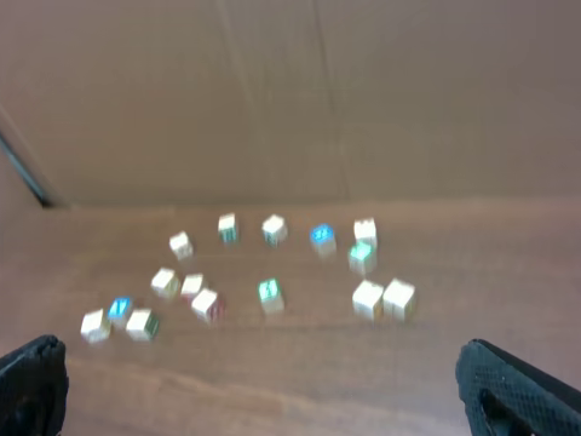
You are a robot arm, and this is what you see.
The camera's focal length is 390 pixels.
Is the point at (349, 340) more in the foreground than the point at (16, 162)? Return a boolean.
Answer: true
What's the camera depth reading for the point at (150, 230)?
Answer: roughly 79.7 cm
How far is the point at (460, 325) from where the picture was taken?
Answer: roughly 47.2 cm
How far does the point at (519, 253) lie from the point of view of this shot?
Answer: roughly 53.4 cm
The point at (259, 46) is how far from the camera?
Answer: roughly 59.0 cm
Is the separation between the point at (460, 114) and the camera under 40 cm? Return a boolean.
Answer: false
